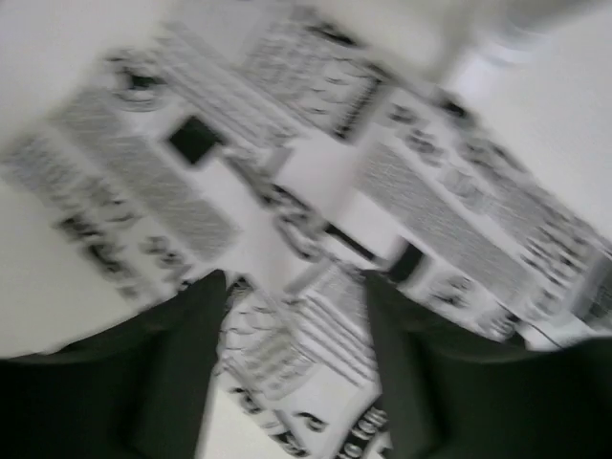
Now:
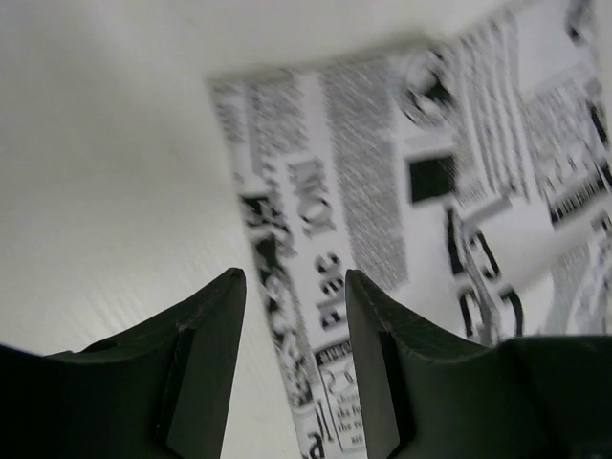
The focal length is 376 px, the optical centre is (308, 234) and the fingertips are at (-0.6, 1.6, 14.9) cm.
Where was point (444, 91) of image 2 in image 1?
[142, 78]
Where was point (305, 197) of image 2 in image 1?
[101, 205]
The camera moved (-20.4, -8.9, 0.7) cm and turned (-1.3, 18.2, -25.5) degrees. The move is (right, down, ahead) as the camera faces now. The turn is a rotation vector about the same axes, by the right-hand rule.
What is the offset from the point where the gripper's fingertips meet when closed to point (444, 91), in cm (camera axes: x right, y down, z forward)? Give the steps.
Match in image 1: (142, 78)
Lens distortion: small
With the camera's turn undone = (142, 78) rotated by (1.3, -18.2, 25.5) degrees = (84, -59)
Parallax in x = 84 - 444 = -360 px
Pixels from centre = 84 - 308 = -224 px
Depth = (focal length · move right - pixels from centre · move ahead) / parallax = (376 · (-20.4) - (-224) · 0.7) / (-360) = (-7670.4 - (-156.8)) / (-360) = -7513.6 / (-360) = 20.9 cm
Right of the camera ≈ 7.6 cm
Down from the camera ≈ -8.1 cm
From the fingertips = (right, down, depth) - fingertips = (7.6, -8.1, 20.9) - (-0.6, 1.6, 14.9) = (8.2, -9.7, 6.0) cm
Is that point where the fingertips would close? no
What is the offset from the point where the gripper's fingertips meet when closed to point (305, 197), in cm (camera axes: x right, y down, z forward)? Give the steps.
Match in image 1: (101, 205)
Lens distortion: small
With the camera's turn undone = (101, 205) rotated by (1.3, -18.2, 25.5) degrees = (-44, 47)
Parallax in x = -44 - 305 = -349 px
Pixels from centre = -44 - 308 = -352 px
Depth = (focal length · move right - pixels from centre · move ahead) / parallax = (376 · (-20.4) - (-352) · 0.7) / (-349) = (-7670.4 - (-246.4)) / (-349) = -7424 / (-349) = 21.3 cm
Right of the camera = (x - centre x) · depth / focal length = (305 - 308) · 21.3 / 376 = -0.2 cm
Down from the camera = (y - centre y) · depth / focal length = (197 - 234) · 21.3 / 376 = -2.1 cm
From the fingertips = (right, down, depth) - fingertips = (-0.2, -2.1, 21.3) - (-0.6, 1.6, 14.9) = (0.4, -3.7, 6.4) cm
Is that point where the fingertips would close? no
